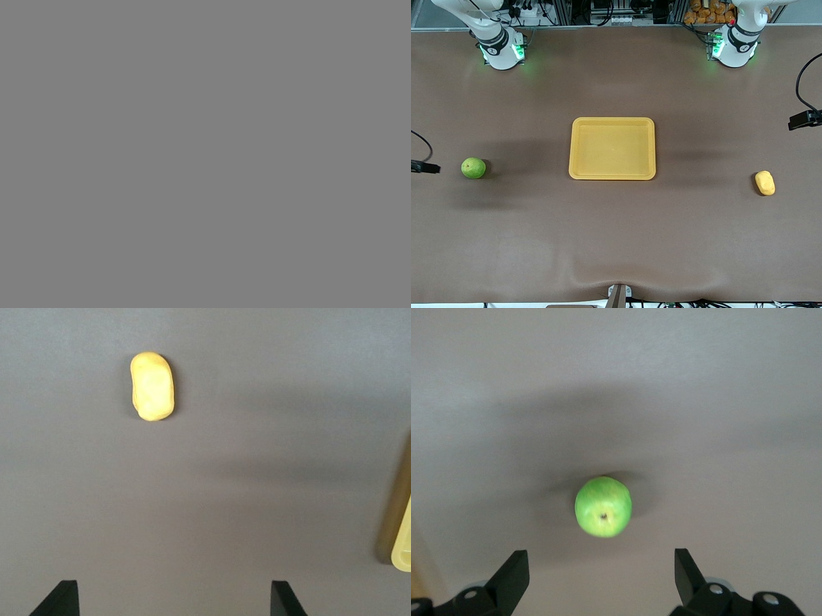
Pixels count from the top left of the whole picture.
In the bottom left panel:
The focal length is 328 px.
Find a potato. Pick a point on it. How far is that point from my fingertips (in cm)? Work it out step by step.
Where the fingertips would meet: pixel (175, 602), depth ≈ 16.4 cm
Potato: pixel (152, 386), depth ≈ 42.8 cm
Ahead = object depth - fingertip depth = 42.8 - 16.4 = 26.4 cm
Right of the fingertips ≈ -4.7 cm
Down from the fingertips ≈ -18.2 cm
Straight-line distance = sqrt(ahead^2 + right^2 + down^2) = sqrt(26.4^2 + (-4.7)^2 + (-18.2)^2) = 32.4 cm
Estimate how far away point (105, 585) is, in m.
0.589
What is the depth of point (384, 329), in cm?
44.6
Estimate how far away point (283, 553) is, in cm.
56.3
